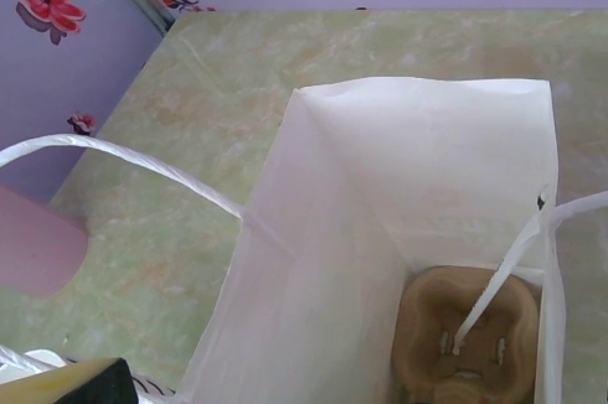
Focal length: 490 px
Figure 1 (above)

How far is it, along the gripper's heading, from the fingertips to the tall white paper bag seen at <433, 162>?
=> 169 mm
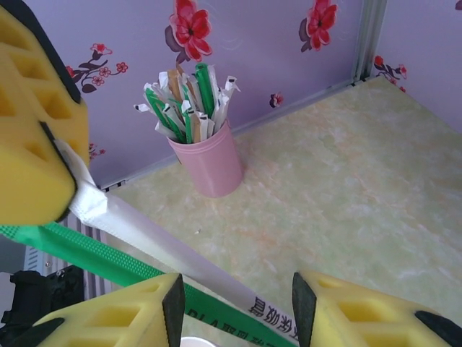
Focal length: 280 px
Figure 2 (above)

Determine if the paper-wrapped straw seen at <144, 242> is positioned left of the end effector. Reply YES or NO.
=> YES
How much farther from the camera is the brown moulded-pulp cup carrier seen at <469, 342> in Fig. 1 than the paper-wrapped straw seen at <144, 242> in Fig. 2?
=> 313 mm
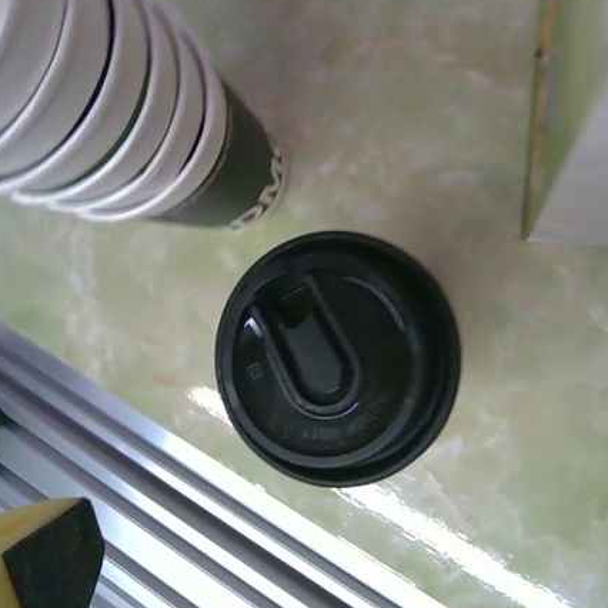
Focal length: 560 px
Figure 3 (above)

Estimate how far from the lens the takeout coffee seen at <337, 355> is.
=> 179 mm
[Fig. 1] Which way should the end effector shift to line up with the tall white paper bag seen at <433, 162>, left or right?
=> right
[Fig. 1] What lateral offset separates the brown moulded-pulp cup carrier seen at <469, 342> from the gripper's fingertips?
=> right 86 mm
